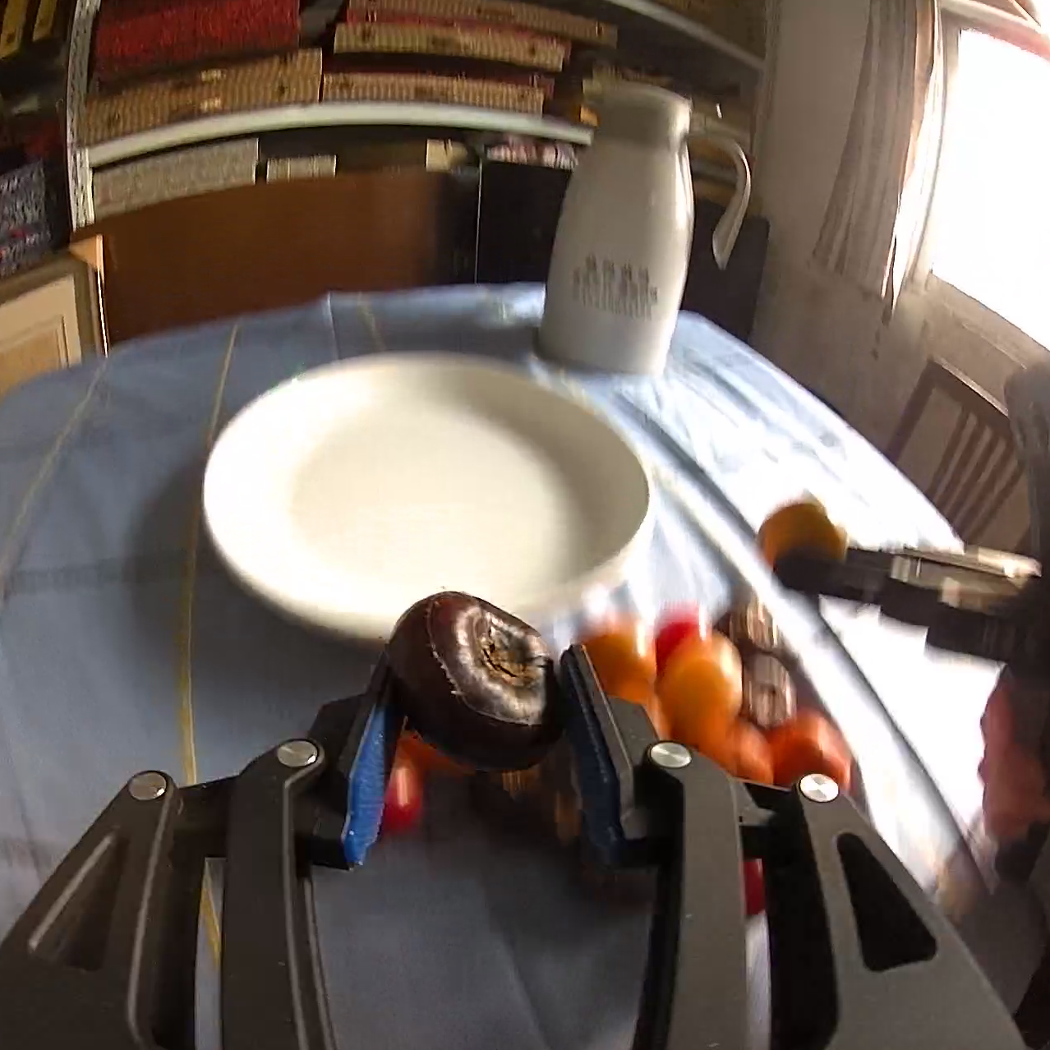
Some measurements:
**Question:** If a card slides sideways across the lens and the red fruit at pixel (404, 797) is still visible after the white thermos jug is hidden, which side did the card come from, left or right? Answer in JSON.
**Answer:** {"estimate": "right"}

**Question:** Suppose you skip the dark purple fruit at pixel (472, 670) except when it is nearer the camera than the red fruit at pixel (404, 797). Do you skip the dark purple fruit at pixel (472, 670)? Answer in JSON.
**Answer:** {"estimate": "no"}

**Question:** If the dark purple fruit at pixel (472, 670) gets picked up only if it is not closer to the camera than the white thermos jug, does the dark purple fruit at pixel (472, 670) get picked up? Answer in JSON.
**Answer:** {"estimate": "no"}

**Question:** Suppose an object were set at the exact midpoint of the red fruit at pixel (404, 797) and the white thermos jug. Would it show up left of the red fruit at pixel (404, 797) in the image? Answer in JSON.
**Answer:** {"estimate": "no"}

